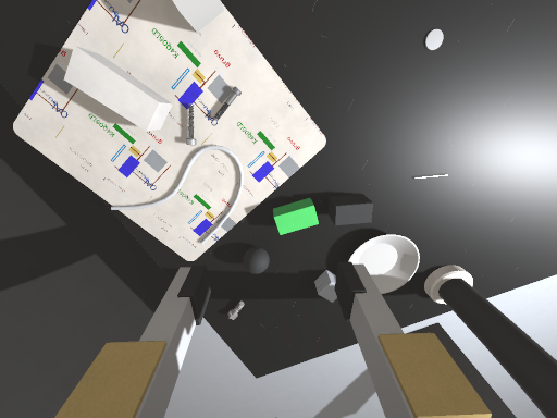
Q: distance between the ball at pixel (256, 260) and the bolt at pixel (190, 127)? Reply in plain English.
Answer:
Straight-line distance, the ball at pixel (256, 260) to the bolt at pixel (190, 127): 235 millimetres.
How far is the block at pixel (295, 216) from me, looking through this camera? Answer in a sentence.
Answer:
From where the picture was taken, the block at pixel (295, 216) is about 362 millimetres away.
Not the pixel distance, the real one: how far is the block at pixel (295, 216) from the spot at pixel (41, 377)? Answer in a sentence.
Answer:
The actual distance between the block at pixel (295, 216) and the spot at pixel (41, 377) is close to 598 millimetres.
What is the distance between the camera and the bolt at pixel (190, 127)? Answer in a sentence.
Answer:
The bolt at pixel (190, 127) has a depth from the camera of 323 millimetres.
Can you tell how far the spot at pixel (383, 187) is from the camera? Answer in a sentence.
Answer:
The distance from the camera to the spot at pixel (383, 187) is 387 millimetres.
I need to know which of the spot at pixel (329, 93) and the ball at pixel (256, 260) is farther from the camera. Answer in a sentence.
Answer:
Measured from the camera, the farther of the spot at pixel (329, 93) and the ball at pixel (256, 260) is the ball at pixel (256, 260).
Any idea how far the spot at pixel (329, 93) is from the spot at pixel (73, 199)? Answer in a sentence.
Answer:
A straight line from the spot at pixel (329, 93) to the spot at pixel (73, 199) would be 764 millimetres long.
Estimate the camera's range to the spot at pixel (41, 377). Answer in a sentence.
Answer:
The camera sees the spot at pixel (41, 377) at a depth of 437 millimetres.
